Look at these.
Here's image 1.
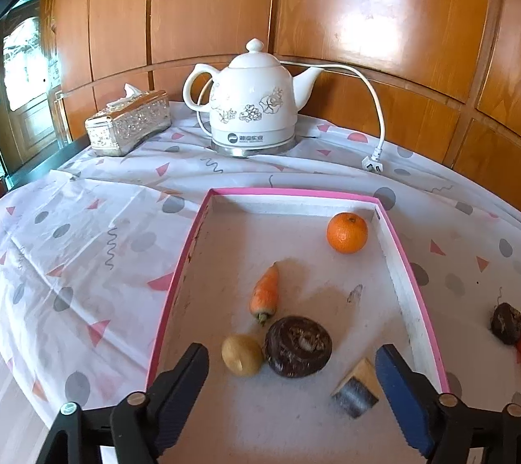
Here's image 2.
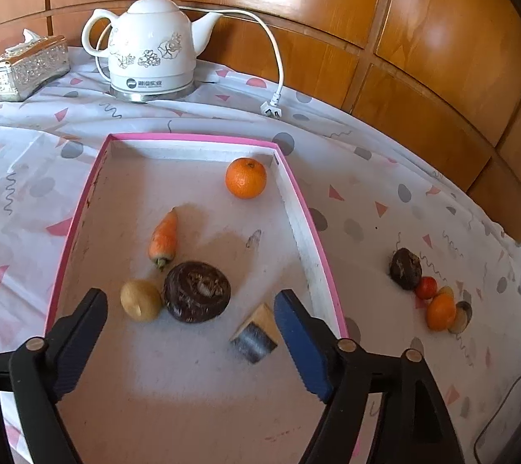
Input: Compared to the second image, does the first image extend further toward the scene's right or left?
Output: Left.
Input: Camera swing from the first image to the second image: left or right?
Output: Right.
